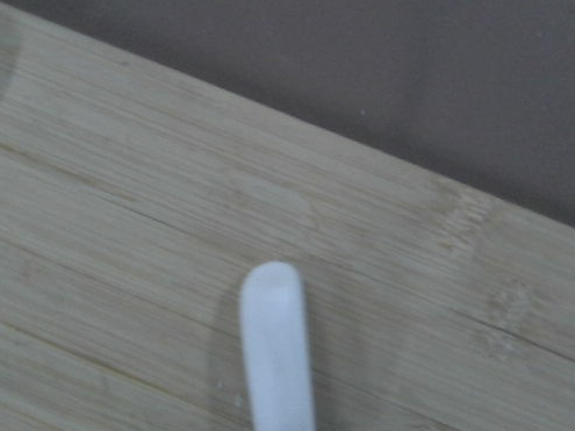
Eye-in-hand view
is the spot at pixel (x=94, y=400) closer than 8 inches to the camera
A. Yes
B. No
A
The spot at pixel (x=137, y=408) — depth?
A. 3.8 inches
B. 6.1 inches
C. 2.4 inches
B
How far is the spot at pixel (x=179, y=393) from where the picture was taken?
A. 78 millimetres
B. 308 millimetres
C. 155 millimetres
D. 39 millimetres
C
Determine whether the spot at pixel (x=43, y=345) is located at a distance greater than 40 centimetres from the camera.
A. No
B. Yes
A
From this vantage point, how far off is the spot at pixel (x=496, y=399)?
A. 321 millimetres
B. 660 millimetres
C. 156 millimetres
C
